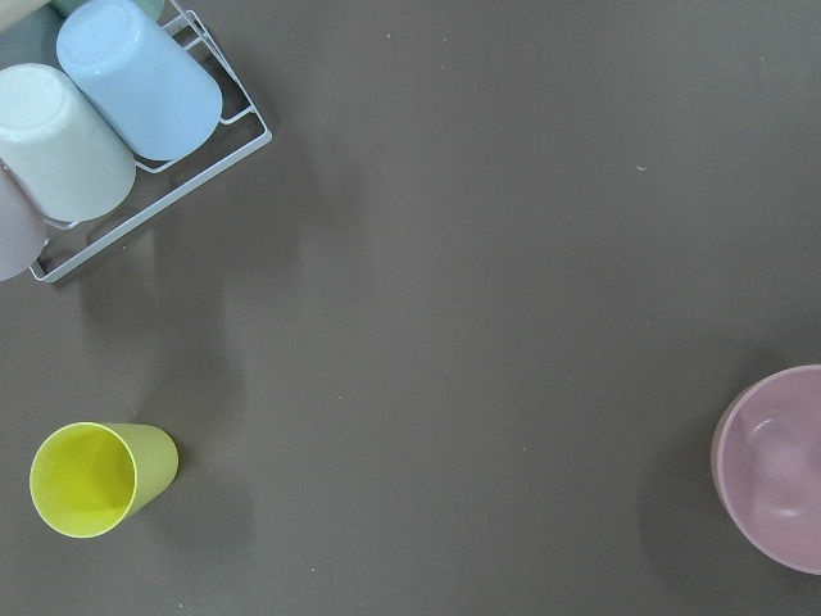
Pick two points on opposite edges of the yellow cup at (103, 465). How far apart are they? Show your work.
Actual span ≈ 7.6 cm
Edge pixels: (103, 424), (103, 533)
Span in the image = 533 − 424 = 109 px
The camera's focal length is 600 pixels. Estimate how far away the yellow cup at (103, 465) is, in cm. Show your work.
Depth = focal length × actual span / span in the image = 600 × 7.6 / 109 = 41.8 cm
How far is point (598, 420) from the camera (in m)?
0.45
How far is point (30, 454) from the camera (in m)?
0.48
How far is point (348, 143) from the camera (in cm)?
48.0
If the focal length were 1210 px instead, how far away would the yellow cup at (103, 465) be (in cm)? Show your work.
Depth = focal length × actual span / span in the image = 1210 × 7.6 / 109 = 84.4 cm
